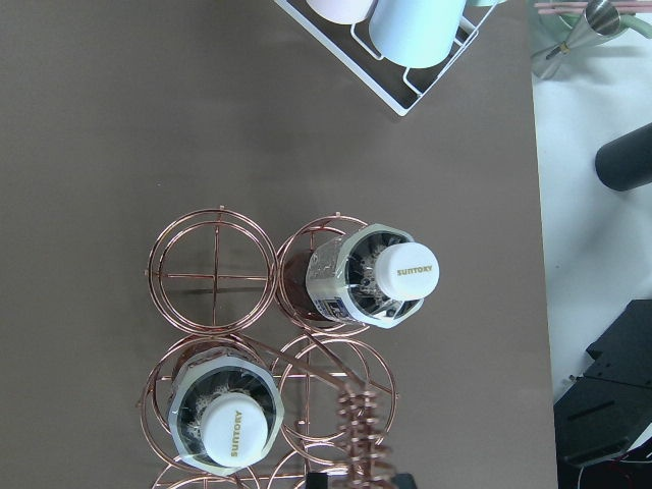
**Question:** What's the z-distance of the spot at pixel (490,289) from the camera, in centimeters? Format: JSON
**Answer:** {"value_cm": 49.2}

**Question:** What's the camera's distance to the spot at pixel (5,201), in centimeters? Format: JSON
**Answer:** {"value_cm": 42.5}

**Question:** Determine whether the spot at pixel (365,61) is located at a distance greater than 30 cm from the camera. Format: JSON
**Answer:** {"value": true}

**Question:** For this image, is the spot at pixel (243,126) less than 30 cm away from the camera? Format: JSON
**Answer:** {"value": false}

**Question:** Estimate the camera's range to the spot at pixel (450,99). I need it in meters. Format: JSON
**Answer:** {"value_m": 0.513}

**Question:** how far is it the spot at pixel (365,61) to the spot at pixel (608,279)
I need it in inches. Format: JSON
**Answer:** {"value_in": 17.0}

